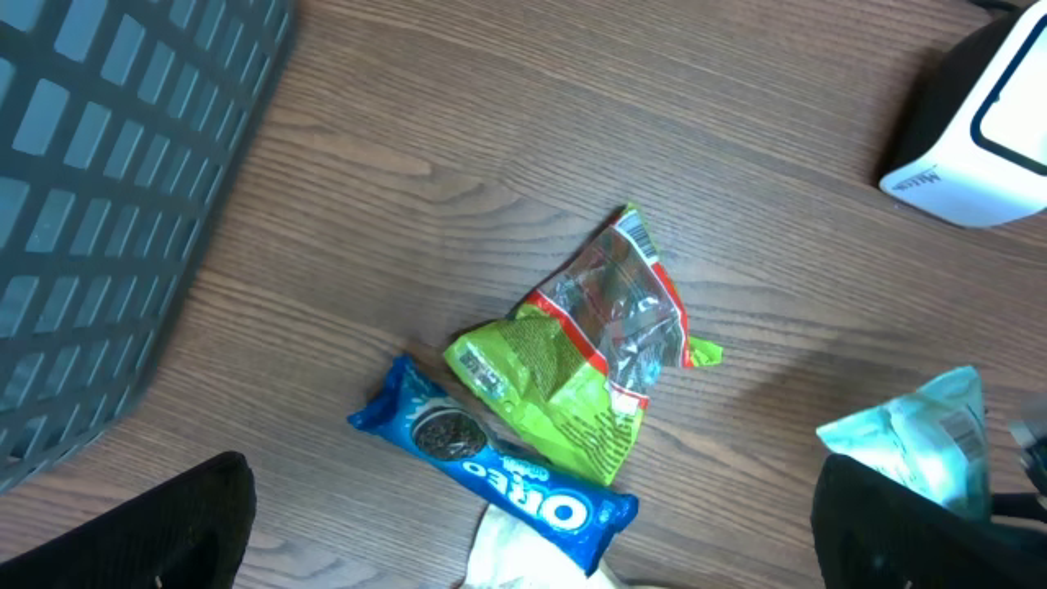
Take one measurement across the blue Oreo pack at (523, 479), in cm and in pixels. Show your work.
Physical size ≈ 17.9 cm
Edge pixels: (383, 391), (612, 536)
Apparent size = √((612 − 383)² + (536 − 391)²) = 271 px
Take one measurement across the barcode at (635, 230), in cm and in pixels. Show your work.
Physical size ≈ 3.4 cm
Edge pixels: (623, 216), (657, 254)
Apparent size = √((657 − 623)² + (254 − 216)²) = 51 px
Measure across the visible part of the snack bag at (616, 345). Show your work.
Physical size ≈ 13.7 cm
Edge pixels: (514, 426), (677, 298)
Apparent size = √((677 − 514)² + (426 − 298)²) = 207 px
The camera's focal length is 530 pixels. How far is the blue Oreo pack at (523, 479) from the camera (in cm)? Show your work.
Distance = focal length × physical size / apparent size = 530 × 17.9 / 271 = 35.0 cm
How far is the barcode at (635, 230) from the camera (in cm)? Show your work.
Distance = focal length × physical size / apparent size = 530 × 3.4 / 51 = 35.3 cm
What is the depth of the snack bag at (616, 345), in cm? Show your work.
Distance = focal length × physical size / apparent size = 530 × 13.7 / 207 = 35.1 cm
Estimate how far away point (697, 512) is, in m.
0.387
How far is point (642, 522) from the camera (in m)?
0.385
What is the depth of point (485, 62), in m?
0.378
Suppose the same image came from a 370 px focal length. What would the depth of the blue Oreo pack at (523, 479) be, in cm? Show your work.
Distance = focal length × physical size / apparent size = 370 × 17.9 / 271 = 24.4 cm
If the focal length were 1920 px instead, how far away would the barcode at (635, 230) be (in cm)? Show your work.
Distance = focal length × physical size / apparent size = 1920 × 3.4 / 51 = 128.0 cm
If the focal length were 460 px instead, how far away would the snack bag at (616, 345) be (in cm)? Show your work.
Distance = focal length × physical size / apparent size = 460 × 13.7 / 207 = 30.4 cm
